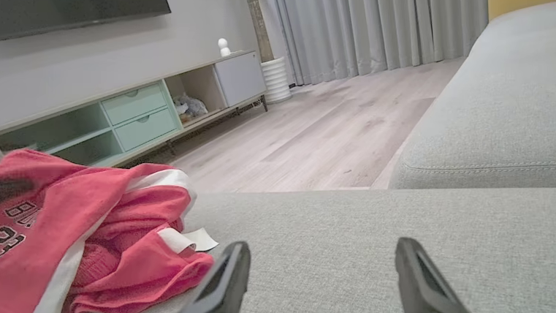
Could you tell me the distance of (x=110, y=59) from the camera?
2.555 metres

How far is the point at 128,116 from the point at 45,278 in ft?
6.855

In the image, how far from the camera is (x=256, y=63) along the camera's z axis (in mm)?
3113

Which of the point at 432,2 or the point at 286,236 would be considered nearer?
the point at 286,236

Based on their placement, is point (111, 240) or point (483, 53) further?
point (483, 53)

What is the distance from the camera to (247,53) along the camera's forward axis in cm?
305.2

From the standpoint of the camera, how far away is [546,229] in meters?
0.226

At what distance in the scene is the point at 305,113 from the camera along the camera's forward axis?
275.6 cm

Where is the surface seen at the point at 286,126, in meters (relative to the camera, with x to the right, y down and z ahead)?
(0.063, -0.193, 2.538)

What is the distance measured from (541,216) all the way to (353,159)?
1.336 m

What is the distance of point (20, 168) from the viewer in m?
0.333

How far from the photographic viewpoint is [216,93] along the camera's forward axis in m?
2.858

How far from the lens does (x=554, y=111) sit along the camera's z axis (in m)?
0.481

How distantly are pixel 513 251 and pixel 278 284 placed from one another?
0.163 m

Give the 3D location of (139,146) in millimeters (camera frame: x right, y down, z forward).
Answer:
(-804, -46, 2257)

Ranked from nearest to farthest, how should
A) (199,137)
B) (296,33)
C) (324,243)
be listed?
(324,243), (199,137), (296,33)

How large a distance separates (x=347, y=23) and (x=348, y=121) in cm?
186.9
